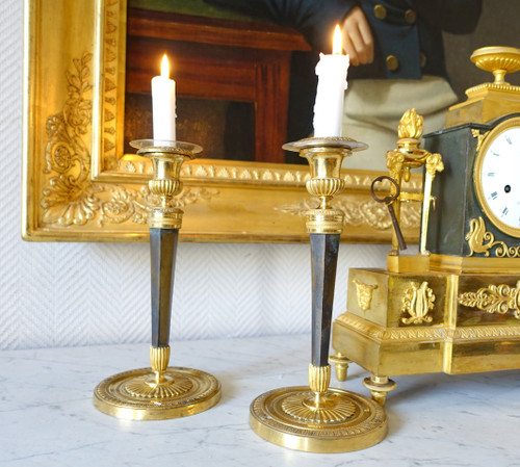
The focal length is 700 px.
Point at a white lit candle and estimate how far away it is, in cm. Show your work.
Pixel: (331, 91)
Opposite edges: (326, 136), (337, 26)
Apparent size = √((337 − 326)² + (136 − 26)²) = 111 px
Real size ≈ 9.6 cm
Depth = focal length × real size / apparent size = 700 × 9.6 / 111 = 60.5 cm
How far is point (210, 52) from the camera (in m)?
0.864
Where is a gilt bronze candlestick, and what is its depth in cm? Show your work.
Pixel: (321, 403)
Opposite edges: (318, 449), (328, 137)
Apparent size = √((328 − 318)² + (449 − 137)²) = 312 px
Real size ≈ 27.3 cm
Depth = focal length × real size / apparent size = 700 × 27.3 / 312 = 61.2 cm
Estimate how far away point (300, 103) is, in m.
0.903
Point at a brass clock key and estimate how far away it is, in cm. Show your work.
Pixel: (390, 206)
Opposite edges: (381, 176), (404, 249)
Apparent size = √((404 − 381)² + (249 − 176)²) = 77 px
Real size ≈ 7.7 cm
Depth = focal length × real size / apparent size = 700 × 7.7 / 77 = 70.0 cm
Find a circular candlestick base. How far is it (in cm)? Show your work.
Pixel: (317, 423)
Opposite edges: (250, 414), (387, 426)
Apparent size = √((387 − 250)² + (426 − 414)²) = 138 px
Real size ≈ 12.0 cm
Depth = focal length × real size / apparent size = 700 × 12.0 / 138 = 60.9 cm
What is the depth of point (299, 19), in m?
0.900
